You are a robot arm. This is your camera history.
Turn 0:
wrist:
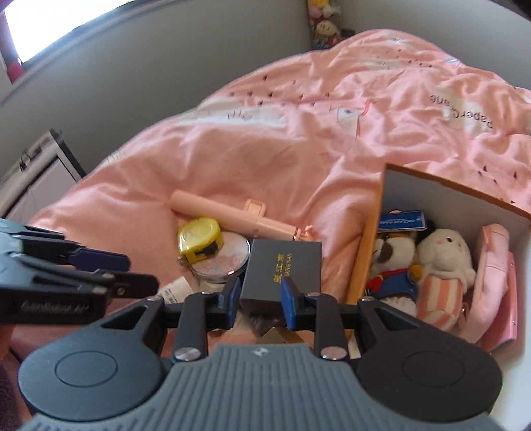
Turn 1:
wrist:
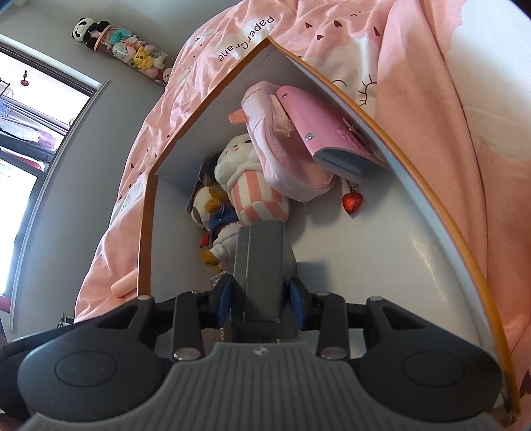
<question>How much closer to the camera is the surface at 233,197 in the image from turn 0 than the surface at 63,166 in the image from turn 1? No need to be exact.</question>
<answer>851 mm</answer>
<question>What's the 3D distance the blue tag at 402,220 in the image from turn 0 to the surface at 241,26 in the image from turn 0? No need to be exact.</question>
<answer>About 1648 mm</answer>
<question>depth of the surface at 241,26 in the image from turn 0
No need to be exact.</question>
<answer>About 1241 mm</answer>
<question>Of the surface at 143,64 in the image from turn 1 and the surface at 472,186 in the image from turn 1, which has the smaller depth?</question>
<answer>The surface at 472,186 in the image from turn 1</answer>
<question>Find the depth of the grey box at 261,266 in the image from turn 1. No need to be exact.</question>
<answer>About 133 mm</answer>
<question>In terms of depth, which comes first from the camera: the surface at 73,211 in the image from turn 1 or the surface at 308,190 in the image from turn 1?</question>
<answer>The surface at 308,190 in the image from turn 1</answer>
